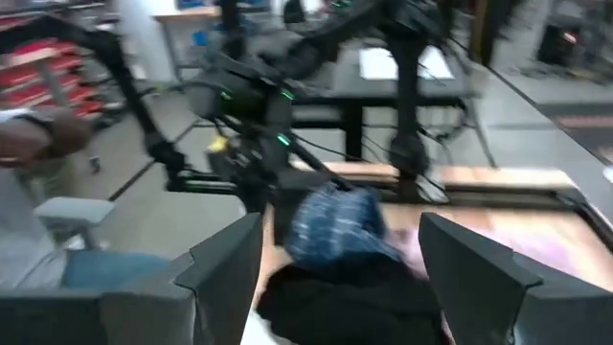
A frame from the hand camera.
<question>wrist cam: the black garment at pixel (362, 305) above or below the jaws' center line, how far
Measure in cm.</question>
<answer>down by 27.3</answer>
<question>wrist cam: the blue plaid shirt at pixel (339, 228) above or below the jaws' center line, how far
Measure in cm.</question>
<answer>down by 22.1</answer>
<question>Give the horizontal offset in the image from the fingertips to the black garment at pixel (362, 305). Measure in cm.</question>
<answer>right by 6.3</answer>
<question>How far must the end effector move forward until its tips are level with the black garment at pixel (362, 305) (cm)?</question>
<answer>25.3</answer>
<question>how far ahead of the gripper tips is the blue plaid shirt at pixel (339, 228) along its axis
Measure in cm.</question>
<answer>37.7</answer>
